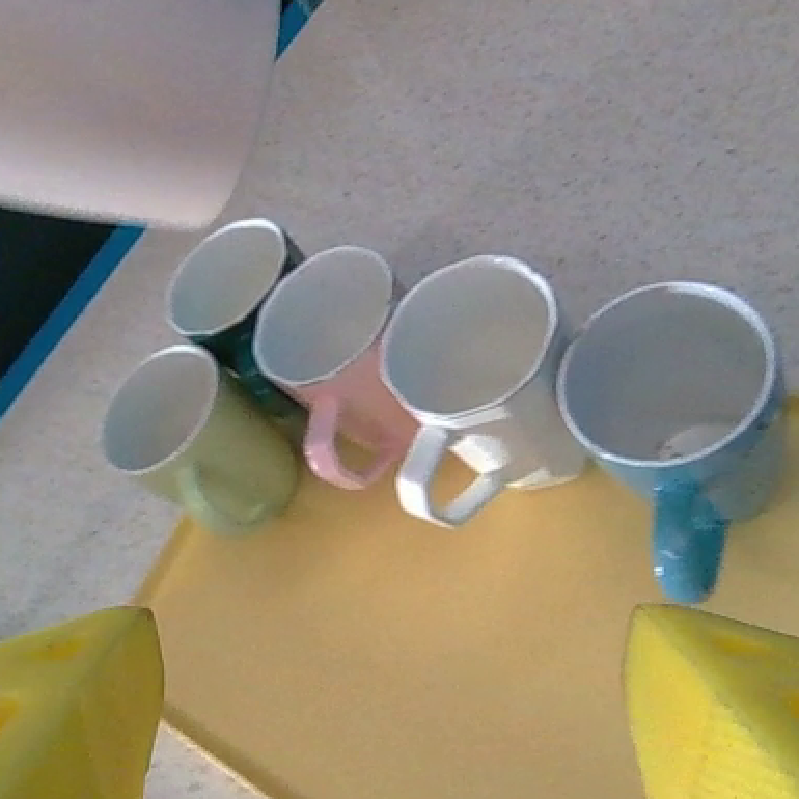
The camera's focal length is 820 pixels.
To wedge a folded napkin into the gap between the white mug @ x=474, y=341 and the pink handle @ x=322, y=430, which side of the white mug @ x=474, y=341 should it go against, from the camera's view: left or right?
left

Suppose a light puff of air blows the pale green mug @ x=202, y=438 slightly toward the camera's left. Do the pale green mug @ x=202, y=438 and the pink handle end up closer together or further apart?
further apart

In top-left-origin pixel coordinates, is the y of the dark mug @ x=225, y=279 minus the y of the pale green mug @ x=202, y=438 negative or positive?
negative

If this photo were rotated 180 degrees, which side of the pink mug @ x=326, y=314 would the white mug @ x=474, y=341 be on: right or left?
left

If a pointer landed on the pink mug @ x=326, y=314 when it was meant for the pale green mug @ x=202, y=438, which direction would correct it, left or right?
left

